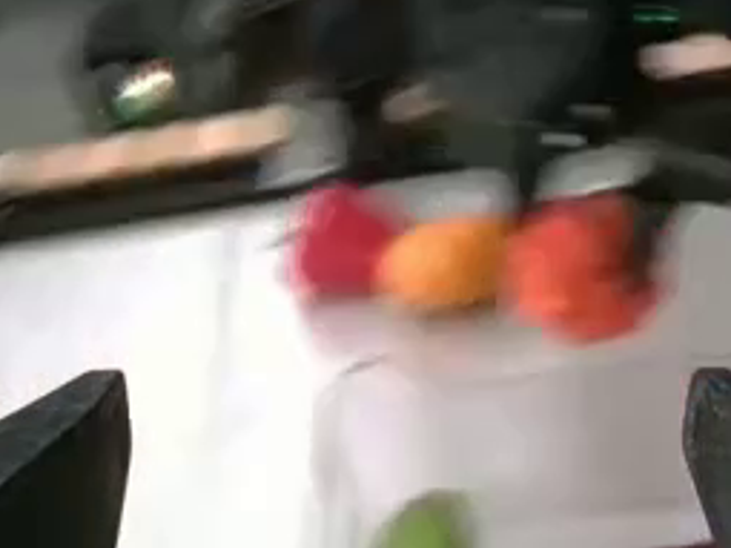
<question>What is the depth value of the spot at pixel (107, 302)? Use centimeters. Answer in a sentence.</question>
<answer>In camera coordinates, the spot at pixel (107, 302) has a depth of 69.4 centimeters.</answer>
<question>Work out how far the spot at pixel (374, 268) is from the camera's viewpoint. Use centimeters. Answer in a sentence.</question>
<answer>From the lens, the spot at pixel (374, 268) is about 61.0 centimeters away.</answer>
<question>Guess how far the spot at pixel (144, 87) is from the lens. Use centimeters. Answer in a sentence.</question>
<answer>The distance between the lens and the spot at pixel (144, 87) is 216.5 centimeters.</answer>
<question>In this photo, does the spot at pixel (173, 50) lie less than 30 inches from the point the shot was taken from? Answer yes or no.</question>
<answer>no</answer>
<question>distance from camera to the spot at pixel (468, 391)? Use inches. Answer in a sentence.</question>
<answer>In this image, the depth of the spot at pixel (468, 391) is roughly 22.0 inches.</answer>
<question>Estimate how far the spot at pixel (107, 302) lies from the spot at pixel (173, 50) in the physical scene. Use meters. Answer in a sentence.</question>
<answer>The spot at pixel (173, 50) and the spot at pixel (107, 302) sit about 1.507 meters from each other.</answer>
